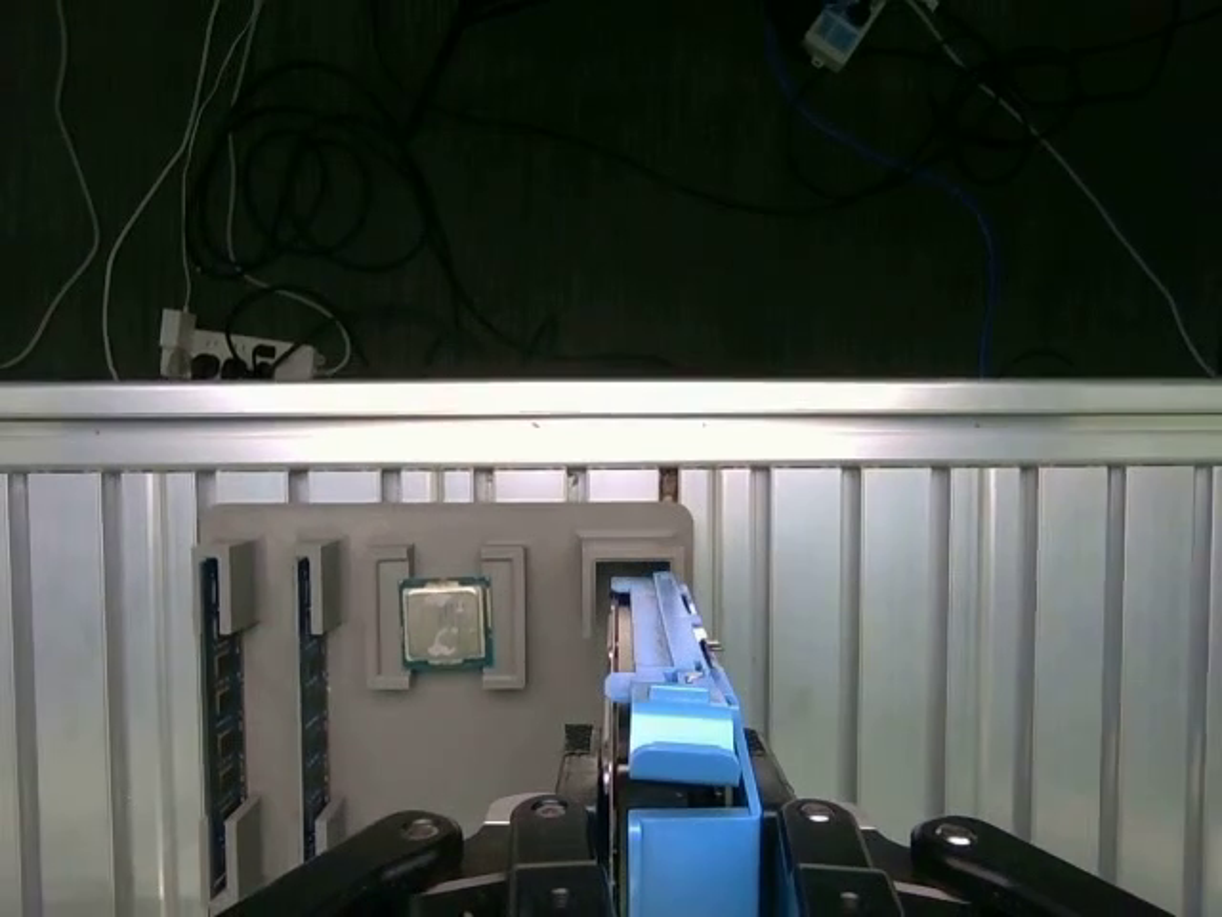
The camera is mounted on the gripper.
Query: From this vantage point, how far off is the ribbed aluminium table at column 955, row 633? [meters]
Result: Looks like 0.335 m.
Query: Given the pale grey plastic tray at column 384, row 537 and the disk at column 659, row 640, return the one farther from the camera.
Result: The pale grey plastic tray lies farther out.
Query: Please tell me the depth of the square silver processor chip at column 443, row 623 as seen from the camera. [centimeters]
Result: I'd say 30.6 cm.
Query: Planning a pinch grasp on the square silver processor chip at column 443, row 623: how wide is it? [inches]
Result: That'd be about 1.4 in.
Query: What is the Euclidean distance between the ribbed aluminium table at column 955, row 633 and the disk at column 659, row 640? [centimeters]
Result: It's about 20.9 cm.
